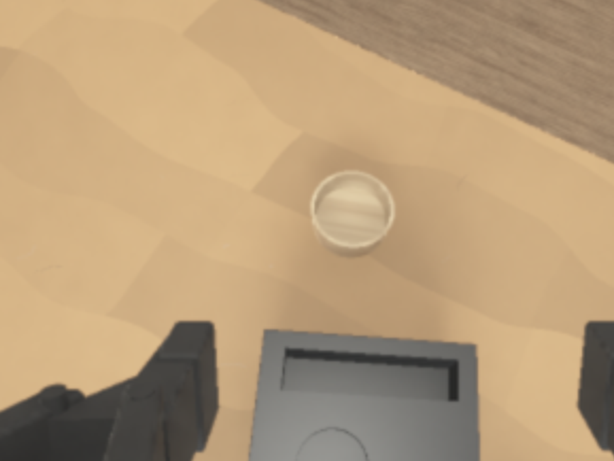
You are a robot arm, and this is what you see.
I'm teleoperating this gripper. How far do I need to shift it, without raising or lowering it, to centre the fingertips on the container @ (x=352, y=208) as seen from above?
~8.9 cm
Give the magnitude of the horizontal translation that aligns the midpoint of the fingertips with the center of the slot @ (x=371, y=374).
~1.3 cm
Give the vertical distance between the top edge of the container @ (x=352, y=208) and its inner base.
~1.2 cm
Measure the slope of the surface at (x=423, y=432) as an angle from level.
~0°
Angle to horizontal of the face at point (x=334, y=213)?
~0°
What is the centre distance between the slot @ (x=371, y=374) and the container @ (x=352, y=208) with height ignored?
~7.6 cm
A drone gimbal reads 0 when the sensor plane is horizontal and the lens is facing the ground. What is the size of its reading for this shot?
~22°
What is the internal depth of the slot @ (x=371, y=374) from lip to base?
~1.7 cm
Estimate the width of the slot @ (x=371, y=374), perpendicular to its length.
~1.4 cm
